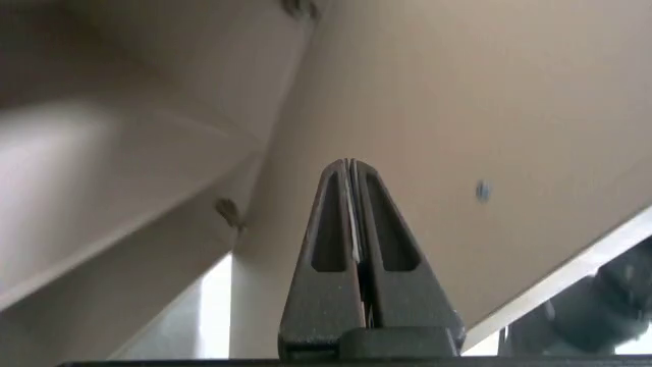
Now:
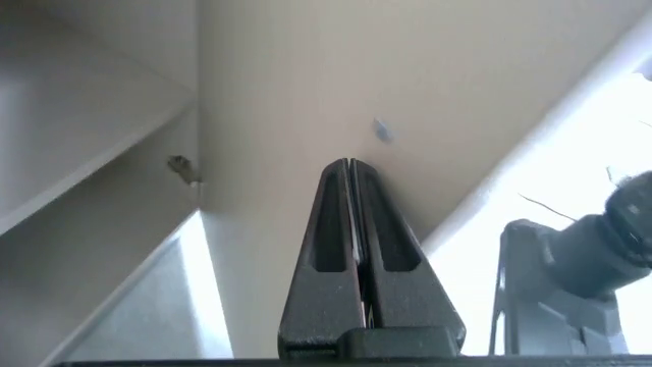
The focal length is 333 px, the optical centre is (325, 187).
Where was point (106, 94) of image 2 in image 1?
[188, 135]
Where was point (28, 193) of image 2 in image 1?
[123, 213]
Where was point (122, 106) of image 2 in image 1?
[202, 147]
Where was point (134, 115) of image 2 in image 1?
[212, 157]
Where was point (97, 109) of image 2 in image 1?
[181, 147]
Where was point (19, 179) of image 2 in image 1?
[116, 201]
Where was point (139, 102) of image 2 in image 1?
[215, 146]
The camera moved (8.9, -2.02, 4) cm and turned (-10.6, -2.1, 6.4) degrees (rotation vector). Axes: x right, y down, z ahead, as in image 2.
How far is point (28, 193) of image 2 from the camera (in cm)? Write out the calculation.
Match in image 1: (123, 213)
Lens distortion: small
Without the rotation = (123, 213) rotated by (10.6, 2.1, -6.4) degrees = (141, 173)
Shift in x = 141 - 28 = 113 px
Pixels from centre = 141 - 325 = -184 px
Depth = (focal length * move right - pixels from centre * move ahead) / shift = (333 * 8.9 - (-184) * 4) / 113 = (2963.7 - (-736)) / 113 = 3699.7 / 113 = 32.7 cm
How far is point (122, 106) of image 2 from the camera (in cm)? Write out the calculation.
Match in image 1: (202, 147)
Lens distortion: small
Without the rotation = (202, 147) rotated by (10.6, 2.1, -6.4) degrees = (204, 97)
Shift in x = 204 - 122 = 82 px
Pixels from centre = 204 - 325 = -121 px
Depth = (focal length * move right - pixels from centre * move ahead) / shift = (333 * 8.9 - (-121) * 4) / 82 = (2963.7 - (-484)) / 82 = 3447.7 / 82 = 42.0 cm
